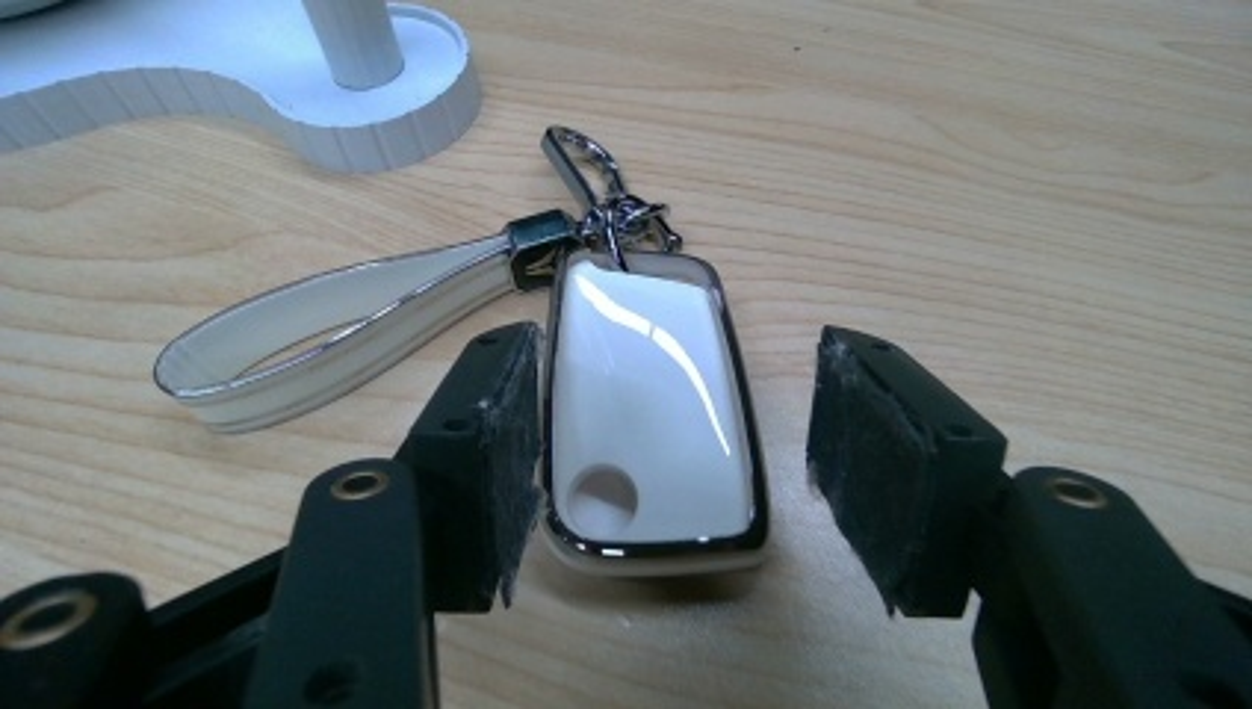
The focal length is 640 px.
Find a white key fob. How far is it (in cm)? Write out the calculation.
Position in the image: (654, 471)
Endpoints: (547, 413), (751, 413)
Size in the image = 751 - 547 = 204 px
True size ≈ 3.8 cm
Depth = focal length × true size / size in the image = 640 × 3.8 / 204 = 11.9 cm
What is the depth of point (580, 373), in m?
0.12
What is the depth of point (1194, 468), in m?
0.13
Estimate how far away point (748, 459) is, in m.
0.12
